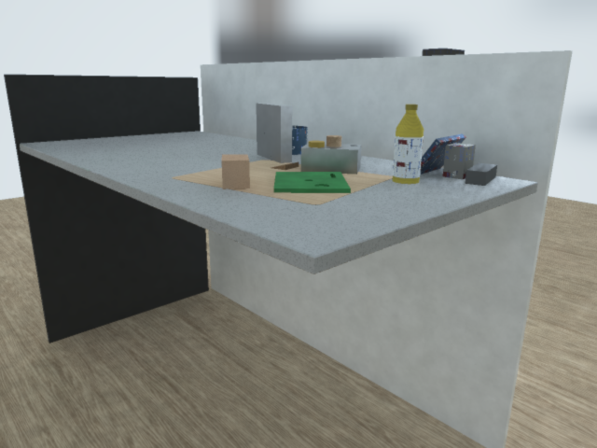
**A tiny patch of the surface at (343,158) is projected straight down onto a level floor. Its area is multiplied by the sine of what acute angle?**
Approximately 0 degrees.

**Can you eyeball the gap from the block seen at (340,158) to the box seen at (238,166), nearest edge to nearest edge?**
Approximately 191 mm.

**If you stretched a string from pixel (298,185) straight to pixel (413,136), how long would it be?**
Approximately 312 mm.

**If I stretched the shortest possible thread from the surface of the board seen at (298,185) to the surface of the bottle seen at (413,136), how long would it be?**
Approximately 128 mm.

